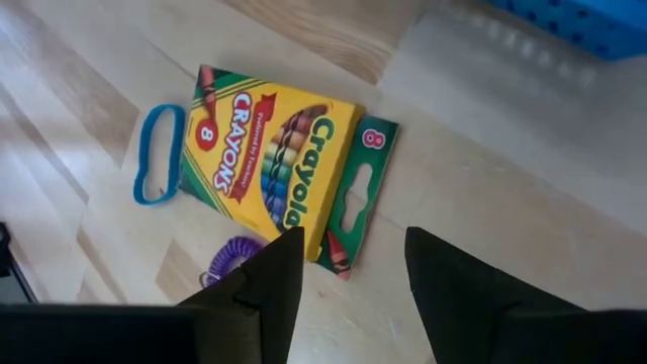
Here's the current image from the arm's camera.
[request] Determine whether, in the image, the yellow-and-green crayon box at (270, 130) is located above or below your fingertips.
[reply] Above
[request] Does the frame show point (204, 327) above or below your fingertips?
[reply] Below
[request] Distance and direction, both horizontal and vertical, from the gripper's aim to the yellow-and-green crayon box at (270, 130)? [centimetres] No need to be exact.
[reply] Left 4 cm, up 2 cm
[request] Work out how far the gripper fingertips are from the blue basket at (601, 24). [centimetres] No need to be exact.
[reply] 9 cm
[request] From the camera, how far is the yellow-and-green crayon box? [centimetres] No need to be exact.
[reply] 15 cm
